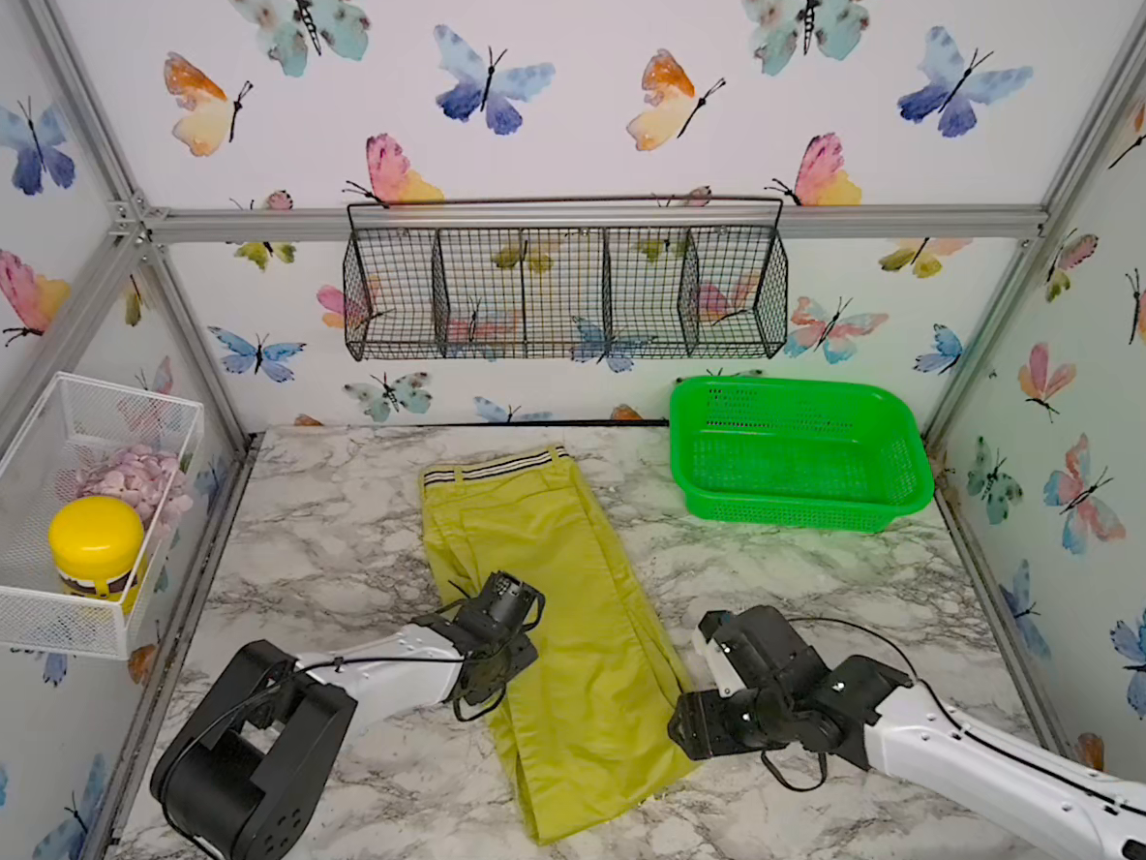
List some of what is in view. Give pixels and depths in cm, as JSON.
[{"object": "pink item in basket", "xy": [148, 478], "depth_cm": 70.1}, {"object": "yellow lidded jar", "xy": [94, 542], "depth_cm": 64.3}]
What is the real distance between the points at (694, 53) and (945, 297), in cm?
50.3
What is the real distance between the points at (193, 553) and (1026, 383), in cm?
126.0
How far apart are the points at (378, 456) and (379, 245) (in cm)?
37.4
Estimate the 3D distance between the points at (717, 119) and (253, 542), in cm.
86.6
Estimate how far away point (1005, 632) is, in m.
1.041
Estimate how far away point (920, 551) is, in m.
1.092
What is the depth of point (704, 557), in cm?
108.5
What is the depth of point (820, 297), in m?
1.088
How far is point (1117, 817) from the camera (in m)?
0.446
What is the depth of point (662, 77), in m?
0.849
